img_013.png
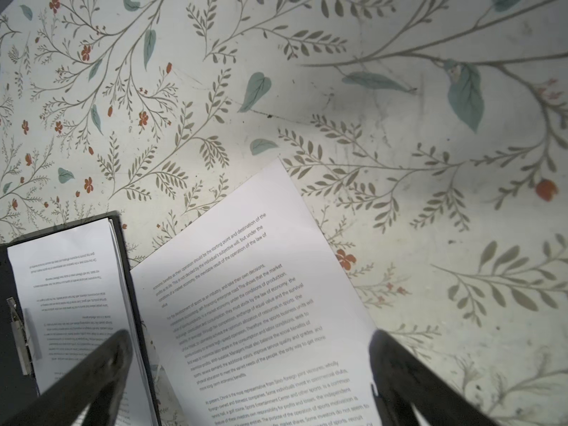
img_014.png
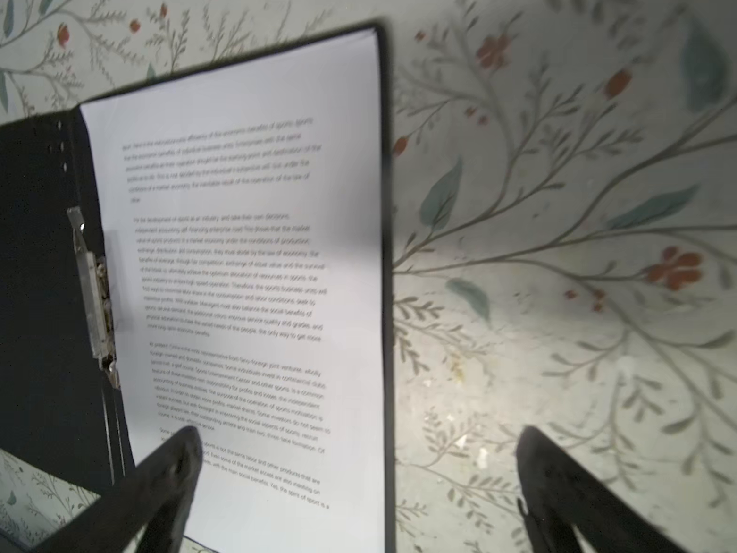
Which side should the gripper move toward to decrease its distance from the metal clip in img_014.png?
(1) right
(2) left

(2) left

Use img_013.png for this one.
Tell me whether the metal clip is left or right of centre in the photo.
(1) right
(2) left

(2) left

